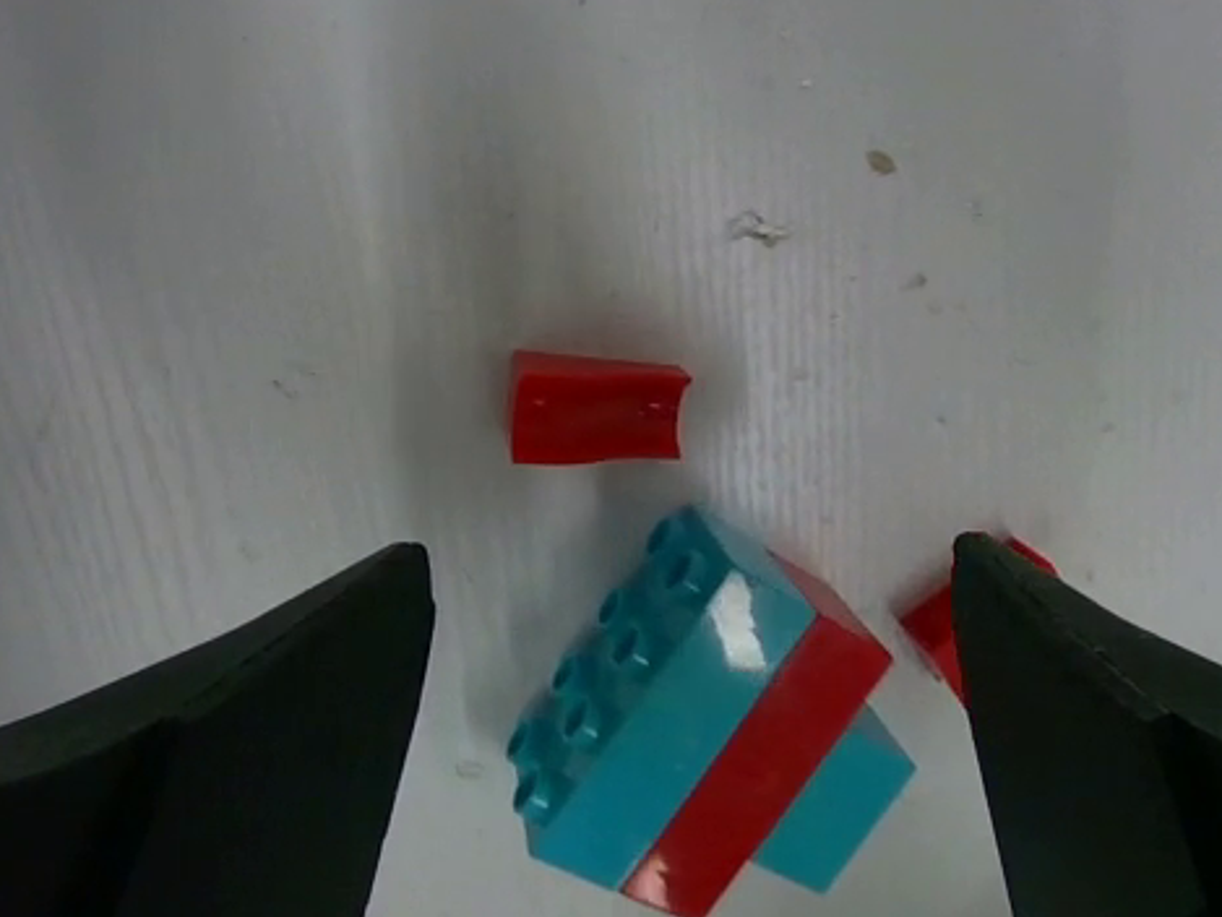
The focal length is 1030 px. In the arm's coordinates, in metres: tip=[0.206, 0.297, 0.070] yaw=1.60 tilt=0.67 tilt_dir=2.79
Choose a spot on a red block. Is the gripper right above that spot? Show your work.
Red block: pixel (579, 410)
Spot straight below the gripper: (623, 465)
Offset right in the image: about -0.010 m
Offset up in the image: about 0.014 m
Image right, in the arm's axes = (cos(yaw), sin(yaw)) = (cos(1.60), sin(1.60)) = (-0.029, 1.000)
Image up, in the arm's axes = (-sin(yaw), cos(yaw)) = (-1.000, -0.029)
Move = offset right * image right + offset up * image up = -0.010 * (-0.029, 1.000) + 0.014 * (-1.000, -0.029) = (-0.014, -0.010) m
Target = tip + move = (0.206, 0.297) + (-0.014, -0.010) = (0.192, 0.287) m
Length of the move = sqrt((-0.014)^2 + (-0.010)^2) = 0.017 m
Lined up (within 0.02 m)? 0.017 < 0.02, so yes
